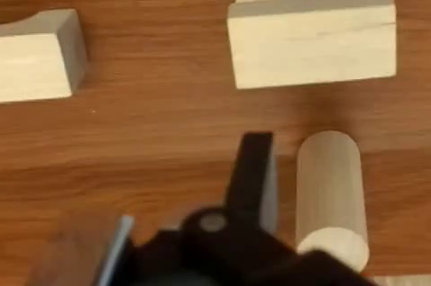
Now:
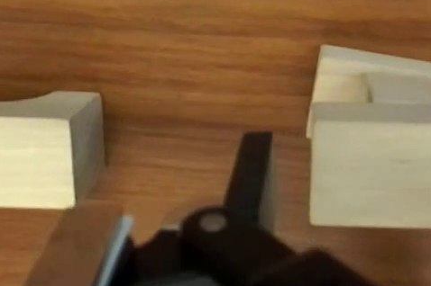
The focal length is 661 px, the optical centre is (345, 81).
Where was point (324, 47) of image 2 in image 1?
out of view
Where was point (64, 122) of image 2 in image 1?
[52, 35]
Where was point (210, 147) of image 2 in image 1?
[166, 40]
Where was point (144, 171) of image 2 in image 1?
[120, 63]
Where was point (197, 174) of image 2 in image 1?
[160, 61]
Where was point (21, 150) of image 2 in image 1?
[27, 59]
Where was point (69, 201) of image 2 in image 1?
[69, 91]
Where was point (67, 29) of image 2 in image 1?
out of view
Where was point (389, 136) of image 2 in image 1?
[283, 23]
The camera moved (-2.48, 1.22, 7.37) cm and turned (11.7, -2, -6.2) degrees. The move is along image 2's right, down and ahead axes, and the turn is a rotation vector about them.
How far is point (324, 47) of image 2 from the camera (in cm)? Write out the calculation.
Match in image 1: out of view, so can't triangulate
Estimated depth ≈ 21.2 cm
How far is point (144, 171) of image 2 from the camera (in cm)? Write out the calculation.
Match in image 1: (120, 63)
Lens distortion: small
Corrected for the turn = (120, 63) rotated by (-11.7, 2, 6.2) degrees = (139, 175)
Shift in x = 139 − 144 = -5 px, too small to triangulate
Estimated depth ≈ 23.0 cm
